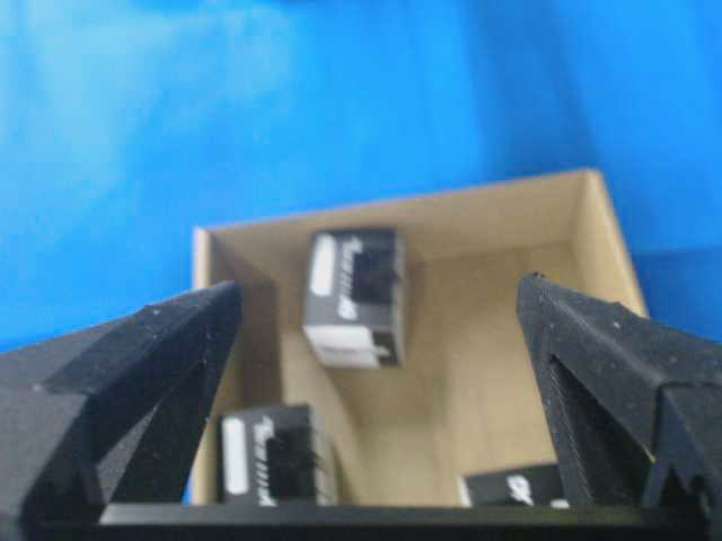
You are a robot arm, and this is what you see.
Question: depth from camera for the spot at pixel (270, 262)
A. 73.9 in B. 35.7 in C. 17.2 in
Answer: C

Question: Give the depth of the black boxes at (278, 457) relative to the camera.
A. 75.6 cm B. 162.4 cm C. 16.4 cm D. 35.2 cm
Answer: D

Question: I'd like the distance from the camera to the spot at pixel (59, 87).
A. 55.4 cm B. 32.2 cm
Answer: A

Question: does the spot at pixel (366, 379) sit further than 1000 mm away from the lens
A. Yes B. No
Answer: B

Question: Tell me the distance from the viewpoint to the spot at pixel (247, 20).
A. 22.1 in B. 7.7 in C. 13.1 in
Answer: A

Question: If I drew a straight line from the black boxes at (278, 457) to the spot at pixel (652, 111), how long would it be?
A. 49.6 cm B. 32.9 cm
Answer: B

